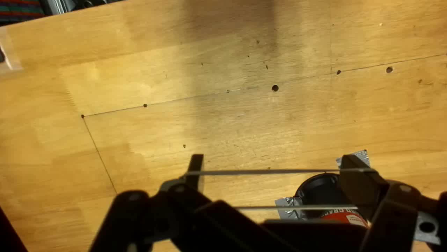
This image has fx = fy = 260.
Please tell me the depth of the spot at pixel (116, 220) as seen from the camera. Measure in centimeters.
Approximately 8.9 cm.
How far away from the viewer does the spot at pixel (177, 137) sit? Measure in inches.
The depth is 16.1 in.
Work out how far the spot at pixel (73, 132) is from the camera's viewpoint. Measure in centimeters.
41.3 cm or so.
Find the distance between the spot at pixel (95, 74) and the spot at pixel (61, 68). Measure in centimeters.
Around 4.9 cm, point to point.
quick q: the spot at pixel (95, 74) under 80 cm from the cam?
yep
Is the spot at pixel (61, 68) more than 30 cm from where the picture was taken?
yep
